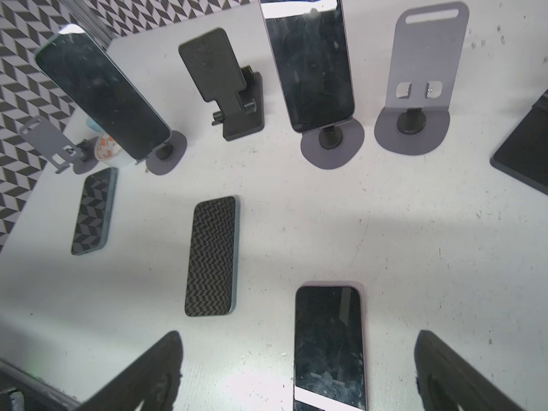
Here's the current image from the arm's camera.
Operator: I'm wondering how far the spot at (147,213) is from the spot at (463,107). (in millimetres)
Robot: 469 mm
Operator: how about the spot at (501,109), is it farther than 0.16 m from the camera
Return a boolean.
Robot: true
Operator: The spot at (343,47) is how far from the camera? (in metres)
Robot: 0.213 m
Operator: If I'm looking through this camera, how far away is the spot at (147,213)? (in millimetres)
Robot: 397 mm
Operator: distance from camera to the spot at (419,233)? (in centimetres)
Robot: 22.8 cm
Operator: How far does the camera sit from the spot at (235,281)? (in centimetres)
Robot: 28.8 cm
